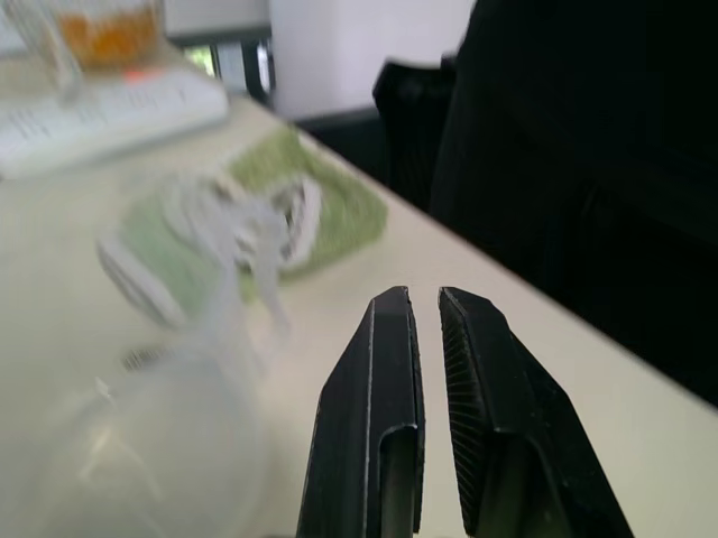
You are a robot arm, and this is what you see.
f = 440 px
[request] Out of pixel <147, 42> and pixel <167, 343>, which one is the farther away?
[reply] pixel <147, 42>
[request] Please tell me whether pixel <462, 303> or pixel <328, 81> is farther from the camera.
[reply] pixel <328, 81>
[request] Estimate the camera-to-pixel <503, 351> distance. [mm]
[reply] about 71 millimetres
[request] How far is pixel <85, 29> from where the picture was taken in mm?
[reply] about 400 millimetres
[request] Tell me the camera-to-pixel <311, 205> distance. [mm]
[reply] about 241 millimetres
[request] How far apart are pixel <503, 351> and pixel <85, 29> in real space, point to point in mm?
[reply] about 485 millimetres
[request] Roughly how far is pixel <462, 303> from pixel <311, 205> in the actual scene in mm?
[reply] about 168 millimetres
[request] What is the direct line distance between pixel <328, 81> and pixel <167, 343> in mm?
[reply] about 729 millimetres
